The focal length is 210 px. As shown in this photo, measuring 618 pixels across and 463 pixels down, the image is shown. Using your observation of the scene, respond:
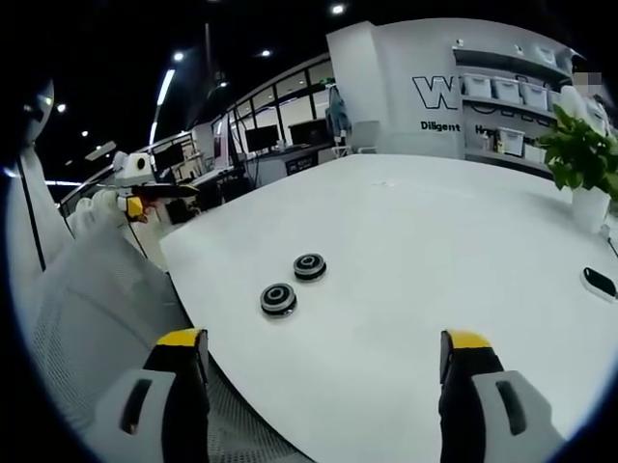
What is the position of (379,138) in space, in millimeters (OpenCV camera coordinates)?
(738, -1211, 2231)

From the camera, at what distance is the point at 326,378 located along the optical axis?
0.145 m

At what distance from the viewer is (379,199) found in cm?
47.8

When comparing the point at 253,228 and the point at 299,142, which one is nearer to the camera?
the point at 253,228

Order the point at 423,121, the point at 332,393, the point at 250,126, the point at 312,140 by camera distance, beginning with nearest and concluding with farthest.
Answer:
the point at 332,393 → the point at 423,121 → the point at 312,140 → the point at 250,126

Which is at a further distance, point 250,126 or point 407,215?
point 250,126

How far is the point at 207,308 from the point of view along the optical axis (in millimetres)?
241

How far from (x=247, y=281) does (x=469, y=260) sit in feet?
1.065

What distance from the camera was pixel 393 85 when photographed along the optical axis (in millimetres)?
1922

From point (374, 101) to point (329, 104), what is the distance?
0.564 m

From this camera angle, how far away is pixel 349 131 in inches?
93.50

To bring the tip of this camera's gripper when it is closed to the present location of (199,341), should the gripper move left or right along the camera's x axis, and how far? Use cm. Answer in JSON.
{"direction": "left", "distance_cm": 6.9}

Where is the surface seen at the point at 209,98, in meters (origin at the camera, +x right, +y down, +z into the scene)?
(-0.399, -0.497, 0.529)

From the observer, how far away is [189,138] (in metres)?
4.389

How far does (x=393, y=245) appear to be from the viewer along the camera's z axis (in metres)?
0.301

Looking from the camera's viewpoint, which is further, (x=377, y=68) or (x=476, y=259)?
(x=377, y=68)

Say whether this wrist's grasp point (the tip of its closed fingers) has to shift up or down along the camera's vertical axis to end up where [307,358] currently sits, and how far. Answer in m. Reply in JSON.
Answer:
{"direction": "down", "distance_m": 0.052}

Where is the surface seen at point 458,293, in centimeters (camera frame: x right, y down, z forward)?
(16.0, 6.6, 19.1)

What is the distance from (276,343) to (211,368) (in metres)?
0.086

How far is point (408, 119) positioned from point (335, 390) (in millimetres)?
2768

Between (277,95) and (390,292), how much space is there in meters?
4.697

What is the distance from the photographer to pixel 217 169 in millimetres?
892

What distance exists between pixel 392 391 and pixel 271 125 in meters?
3.142

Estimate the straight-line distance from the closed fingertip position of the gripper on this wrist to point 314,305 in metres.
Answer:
0.102

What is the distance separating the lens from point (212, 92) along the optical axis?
0.498m

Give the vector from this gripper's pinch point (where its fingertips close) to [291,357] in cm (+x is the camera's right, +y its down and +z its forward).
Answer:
(-3.2, 5.4, 4.4)

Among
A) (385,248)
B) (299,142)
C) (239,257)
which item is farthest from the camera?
(299,142)
